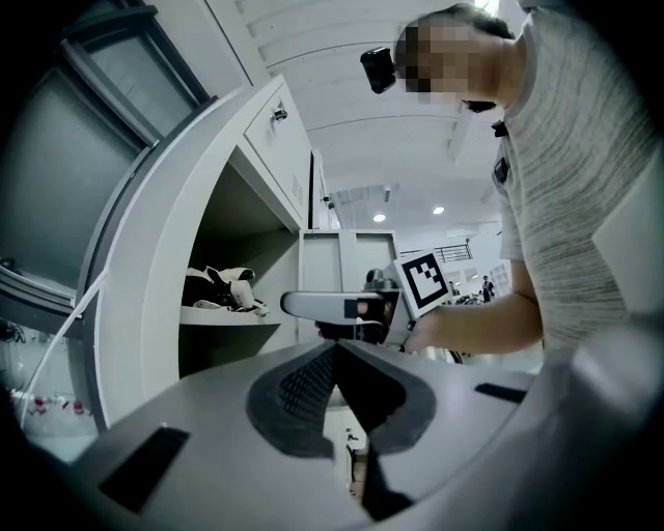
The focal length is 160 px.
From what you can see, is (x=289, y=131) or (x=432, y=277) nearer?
(x=432, y=277)

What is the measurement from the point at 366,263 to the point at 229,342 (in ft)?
1.324

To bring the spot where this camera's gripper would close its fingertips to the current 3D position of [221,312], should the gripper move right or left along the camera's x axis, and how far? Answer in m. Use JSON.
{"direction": "left", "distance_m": 0.157}

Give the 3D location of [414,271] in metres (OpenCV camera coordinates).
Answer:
(0.088, 0.006, 0.156)

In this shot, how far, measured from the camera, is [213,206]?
0.272m

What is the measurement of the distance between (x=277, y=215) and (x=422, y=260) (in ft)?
0.926

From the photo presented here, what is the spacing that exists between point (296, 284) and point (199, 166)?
29.2cm

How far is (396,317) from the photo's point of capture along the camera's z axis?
0.499ft

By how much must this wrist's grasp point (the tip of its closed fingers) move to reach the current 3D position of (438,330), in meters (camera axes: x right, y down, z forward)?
(0.130, 0.032, 0.063)

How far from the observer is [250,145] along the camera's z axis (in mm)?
192

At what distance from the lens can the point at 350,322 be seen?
6.18 inches

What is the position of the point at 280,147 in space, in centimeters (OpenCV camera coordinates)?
(-11.5, -26.3, 29.2)

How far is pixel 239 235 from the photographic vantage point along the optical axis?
413mm

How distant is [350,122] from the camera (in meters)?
1.224

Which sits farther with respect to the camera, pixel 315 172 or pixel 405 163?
pixel 405 163

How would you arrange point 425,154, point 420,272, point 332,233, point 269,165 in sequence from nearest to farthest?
point 420,272
point 269,165
point 332,233
point 425,154

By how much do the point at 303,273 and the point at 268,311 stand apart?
4.97 inches

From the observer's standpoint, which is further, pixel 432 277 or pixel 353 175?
pixel 353 175

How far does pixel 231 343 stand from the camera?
1.093 feet

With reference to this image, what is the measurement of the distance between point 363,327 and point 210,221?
16.14 inches

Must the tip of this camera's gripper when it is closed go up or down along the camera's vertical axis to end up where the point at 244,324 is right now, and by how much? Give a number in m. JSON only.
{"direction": "down", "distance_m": 0.039}

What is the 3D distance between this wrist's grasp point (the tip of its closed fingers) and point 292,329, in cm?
25.6

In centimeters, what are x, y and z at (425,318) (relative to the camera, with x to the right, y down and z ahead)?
(11.3, 6.5, 16.7)

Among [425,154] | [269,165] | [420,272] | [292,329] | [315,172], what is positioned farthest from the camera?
[425,154]

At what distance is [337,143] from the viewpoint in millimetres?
1443

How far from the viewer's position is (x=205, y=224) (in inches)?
13.07

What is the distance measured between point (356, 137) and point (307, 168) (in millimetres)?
1396
